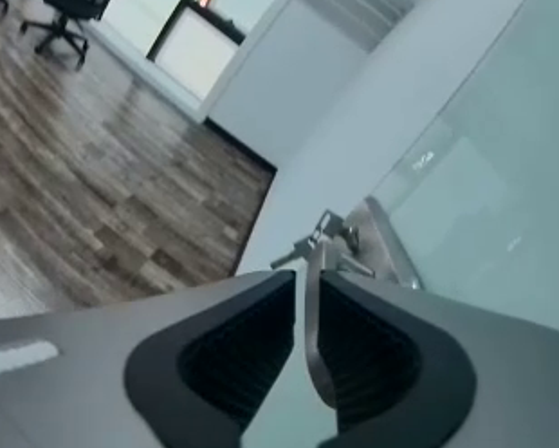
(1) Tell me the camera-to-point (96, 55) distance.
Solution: 1.99 m
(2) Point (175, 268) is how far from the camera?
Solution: 1.32 m
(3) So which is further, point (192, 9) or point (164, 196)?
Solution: Point (192, 9)
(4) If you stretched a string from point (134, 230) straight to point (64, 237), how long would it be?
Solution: 0.33 m
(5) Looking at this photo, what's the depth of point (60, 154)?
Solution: 1.24 m
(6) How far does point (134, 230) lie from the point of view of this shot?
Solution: 1.30 m
